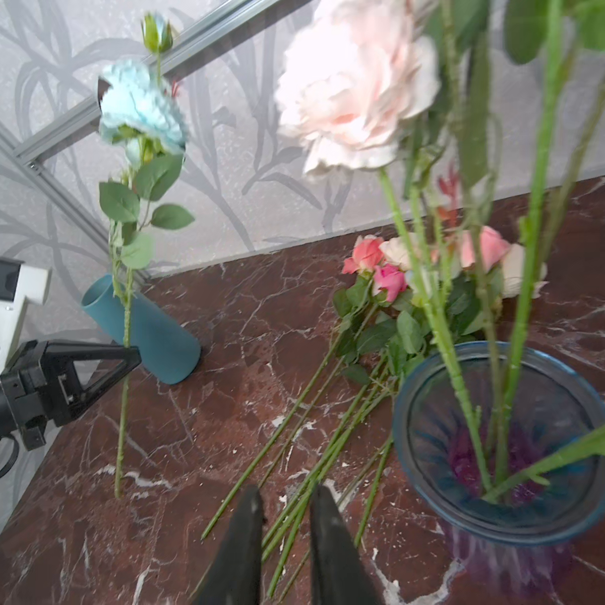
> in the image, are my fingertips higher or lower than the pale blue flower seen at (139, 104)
lower
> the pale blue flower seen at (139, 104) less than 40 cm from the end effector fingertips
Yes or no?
yes
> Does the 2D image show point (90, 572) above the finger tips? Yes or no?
no
